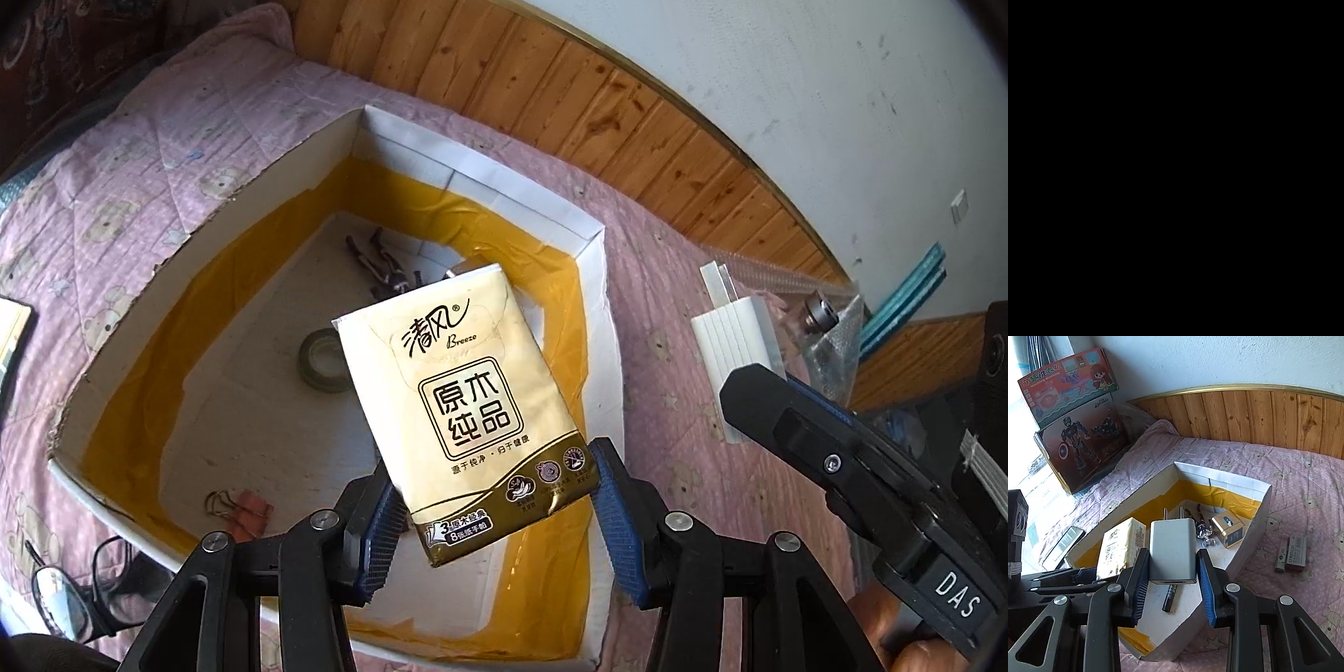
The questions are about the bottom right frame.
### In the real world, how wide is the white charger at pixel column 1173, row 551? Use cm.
3.0

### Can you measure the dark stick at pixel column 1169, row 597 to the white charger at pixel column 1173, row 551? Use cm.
21.3

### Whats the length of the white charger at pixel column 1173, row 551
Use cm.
4.3

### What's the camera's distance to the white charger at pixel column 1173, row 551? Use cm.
11.3

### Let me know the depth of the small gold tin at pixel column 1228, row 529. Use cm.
31.7

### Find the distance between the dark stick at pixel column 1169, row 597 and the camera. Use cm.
28.4

